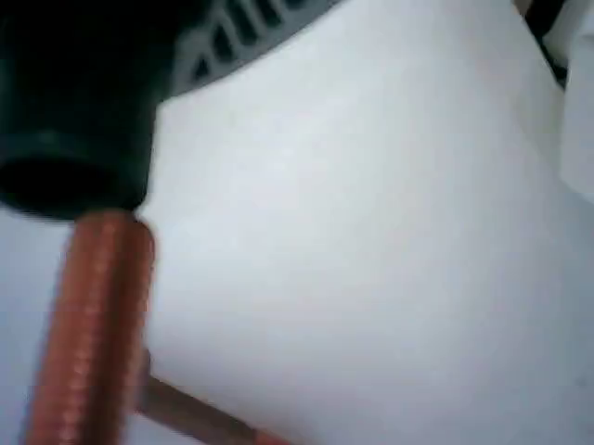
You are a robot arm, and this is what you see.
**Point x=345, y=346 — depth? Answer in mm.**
211mm

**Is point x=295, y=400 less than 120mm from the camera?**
no

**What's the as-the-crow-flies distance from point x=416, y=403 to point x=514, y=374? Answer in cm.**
4.9cm

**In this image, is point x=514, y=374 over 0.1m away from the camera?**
yes

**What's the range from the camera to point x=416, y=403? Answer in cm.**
21.1cm

